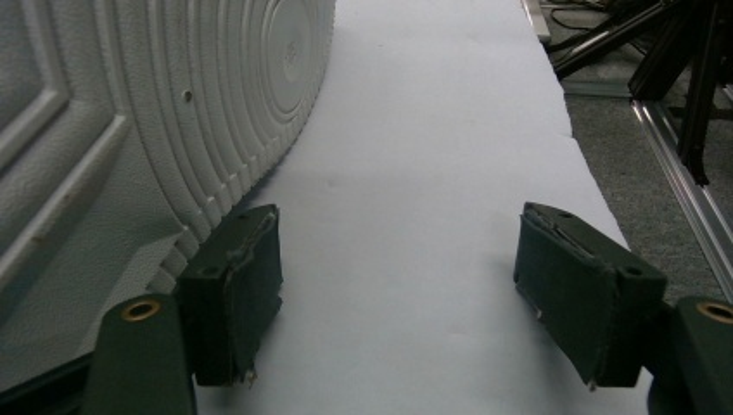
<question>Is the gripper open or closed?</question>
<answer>The gripper is open, with a wide gap between its two fingers.</answer>
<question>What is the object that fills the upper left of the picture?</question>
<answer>A ridged, textured pale grey panel</answer>
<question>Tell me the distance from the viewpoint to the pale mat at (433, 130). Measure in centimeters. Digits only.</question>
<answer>15.1</answer>
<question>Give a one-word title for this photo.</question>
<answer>Workspace</answer>
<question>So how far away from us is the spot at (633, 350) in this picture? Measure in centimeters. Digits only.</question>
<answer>6.7</answer>
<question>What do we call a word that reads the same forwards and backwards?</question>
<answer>A word that reads the same in both directions is called a palindrome.</answer>
